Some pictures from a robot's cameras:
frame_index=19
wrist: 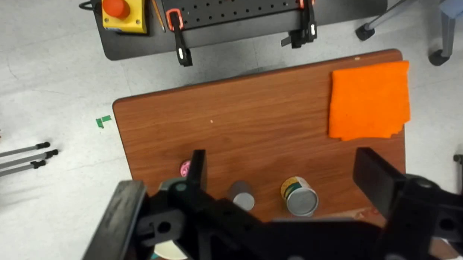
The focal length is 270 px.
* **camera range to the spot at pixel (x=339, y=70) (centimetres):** 51.9
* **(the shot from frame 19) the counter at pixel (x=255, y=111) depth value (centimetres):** 55.8
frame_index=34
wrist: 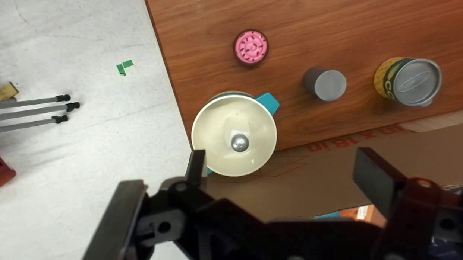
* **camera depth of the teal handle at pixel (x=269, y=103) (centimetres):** 38.8
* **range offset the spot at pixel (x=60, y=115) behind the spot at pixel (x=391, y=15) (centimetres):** 81.1
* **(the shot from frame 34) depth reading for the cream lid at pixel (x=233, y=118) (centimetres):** 42.4
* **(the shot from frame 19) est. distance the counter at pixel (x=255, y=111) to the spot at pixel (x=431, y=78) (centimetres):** 115.4
